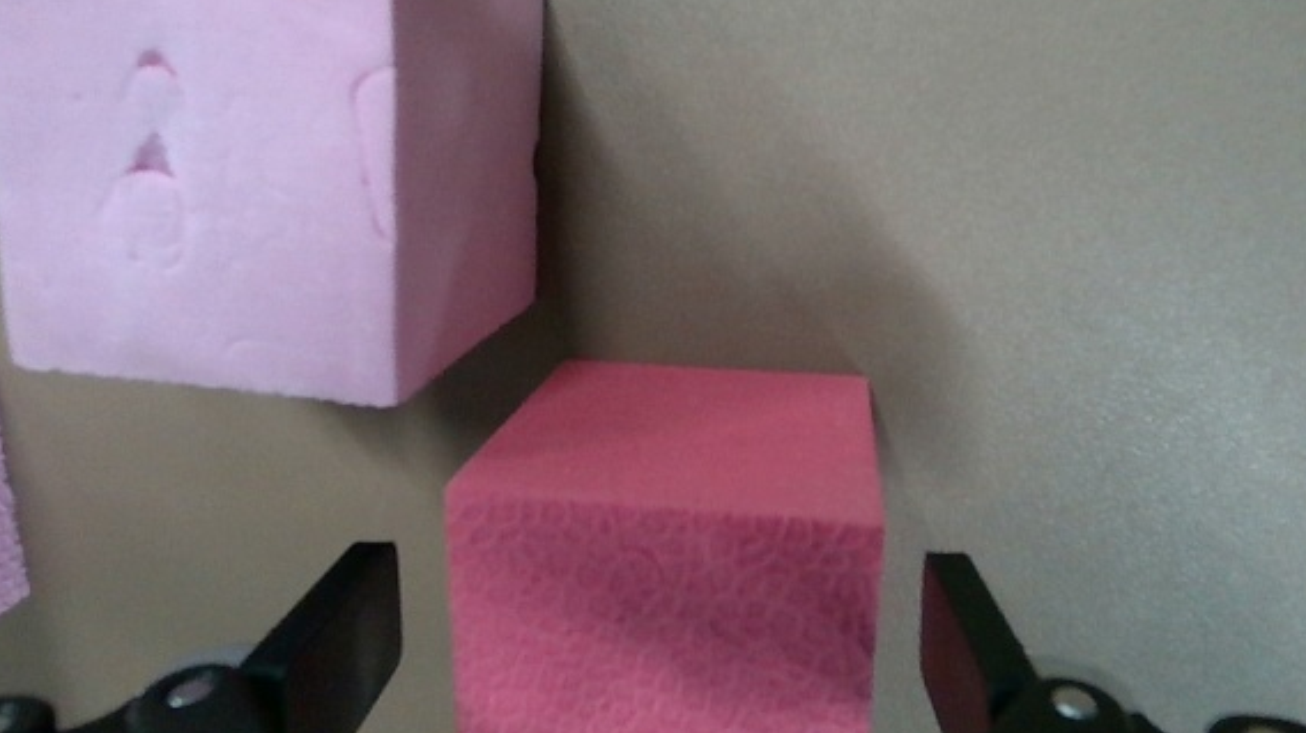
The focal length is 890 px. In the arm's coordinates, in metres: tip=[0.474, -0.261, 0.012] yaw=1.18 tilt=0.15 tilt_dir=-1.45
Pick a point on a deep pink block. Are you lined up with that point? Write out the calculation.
Deep pink block: at (667, 582)
Spot straight below the gripper: (661, 597)
Gap right in the image ≈ 0.010 m
Gap up in the image ≈ 0.026 m
Image right, in the arm's axes = (cos(yaw), sin(yaw)) = (cos(1.18), sin(1.18)) = (0.381, 0.925)
Image up, in the arm's axes = (-sin(yaw), cos(yaw)) = (-0.925, 0.381)
Move = gap right · image right + gap up · image up = 0.010 · (0.381, 0.925) + 0.026 · (-0.925, 0.381) = (-0.020, 0.019) m
New position = tip + move = (0.474, -0.261) + (-0.020, 0.019) = (0.454, -0.242) m
Length of the move = √((-0.020)² + 0.019²) = 0.028 m
Lined up (within 0.02 m)? 0.028 ≥ 0.02, so no
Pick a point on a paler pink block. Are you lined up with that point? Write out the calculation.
Paler pink block: at (254, 191)
Spot straight below the gripper: (661, 597)
Gap right in the image ≈ -0.044 m
Gap up in the image ≈ 0.079 m
Image right, in the arm's axes = (cos(yaw), sin(yaw)) = (cos(1.18), sin(1.18)) = (0.381, 0.925)
Image up, in the arm's axes = (-sin(yaw), cos(yaw)) = (-0.925, 0.381)
Move = gap right · image right + gap up · image up = -0.044 · (0.381, 0.925) + 0.079 · (-0.925, 0.381) = (-0.090, -0.011) m
New position = tip + move = (0.474, -0.261) + (-0.090, -0.011) = (0.384, -0.272) m
Length of the move = √((-0.090)² + (-0.011)²) = 0.091 m
Lined up (within 0.02 m)? 0.091 ≥ 0.02, so no
